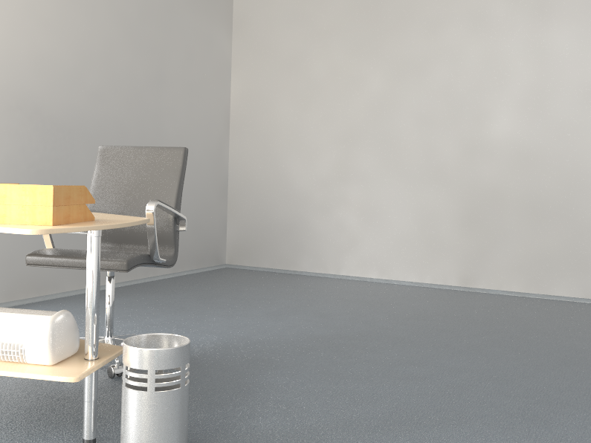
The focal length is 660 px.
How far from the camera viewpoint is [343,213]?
20.6 ft

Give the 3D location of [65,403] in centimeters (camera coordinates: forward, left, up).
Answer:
(256, 89, -70)

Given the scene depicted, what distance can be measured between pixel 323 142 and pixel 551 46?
2166mm

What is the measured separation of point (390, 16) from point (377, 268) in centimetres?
232

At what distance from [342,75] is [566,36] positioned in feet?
6.47

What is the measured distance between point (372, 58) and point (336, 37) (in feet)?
1.40

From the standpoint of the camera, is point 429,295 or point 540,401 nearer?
point 540,401

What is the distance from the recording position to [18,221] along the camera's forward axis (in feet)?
6.19

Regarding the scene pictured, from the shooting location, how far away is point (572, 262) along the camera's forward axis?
213 inches

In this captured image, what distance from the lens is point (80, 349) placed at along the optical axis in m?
2.28

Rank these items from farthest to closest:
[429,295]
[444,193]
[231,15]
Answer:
[231,15] → [444,193] → [429,295]

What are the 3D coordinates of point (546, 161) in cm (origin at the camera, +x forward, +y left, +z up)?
(546, -207, 50)

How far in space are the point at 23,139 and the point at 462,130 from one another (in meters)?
3.56

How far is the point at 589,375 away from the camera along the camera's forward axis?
10.5ft

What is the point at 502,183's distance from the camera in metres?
5.62

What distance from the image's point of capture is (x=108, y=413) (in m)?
2.46

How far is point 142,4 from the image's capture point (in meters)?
5.45

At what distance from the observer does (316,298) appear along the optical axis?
5123 millimetres

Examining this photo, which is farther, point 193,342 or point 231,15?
point 231,15

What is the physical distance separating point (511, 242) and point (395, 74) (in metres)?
1.81

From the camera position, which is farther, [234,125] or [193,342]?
[234,125]

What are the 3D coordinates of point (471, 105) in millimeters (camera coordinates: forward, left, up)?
(5703, -1526, 1002)

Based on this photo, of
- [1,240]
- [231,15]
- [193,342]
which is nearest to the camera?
[193,342]
